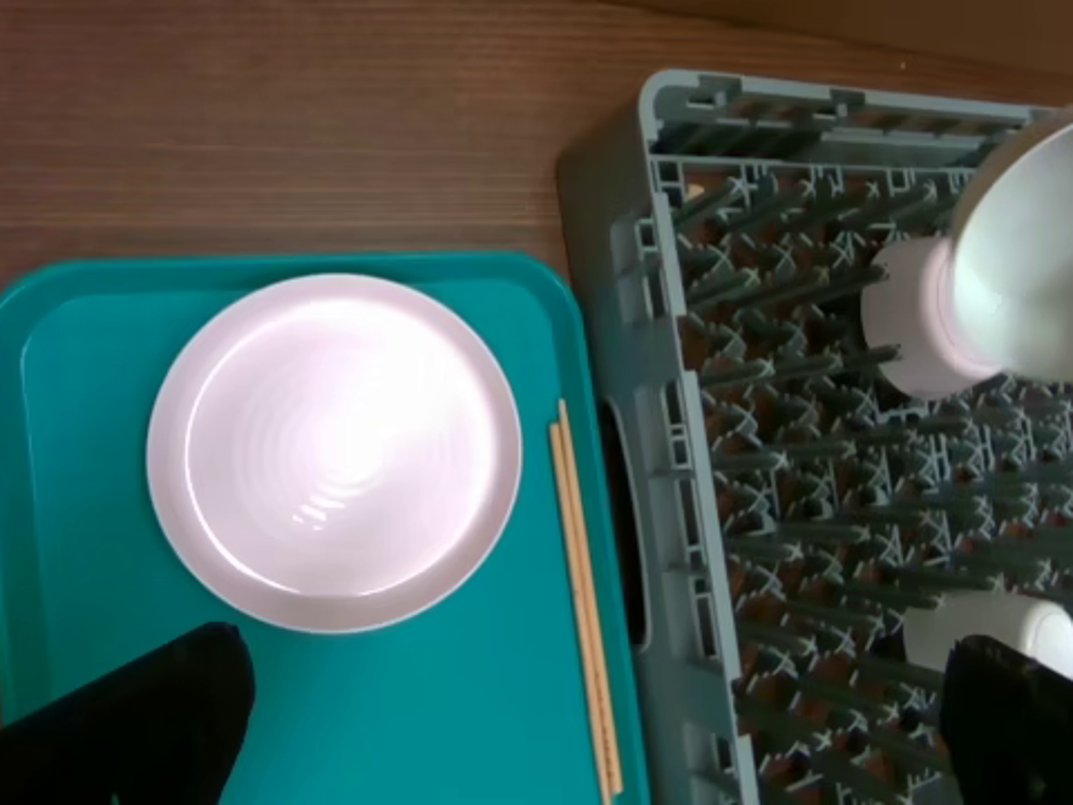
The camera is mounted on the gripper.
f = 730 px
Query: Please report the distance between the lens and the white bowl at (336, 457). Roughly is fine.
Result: The camera is separated from the white bowl at (336, 457) by 39 centimeters.
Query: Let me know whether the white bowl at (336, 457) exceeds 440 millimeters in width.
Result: no
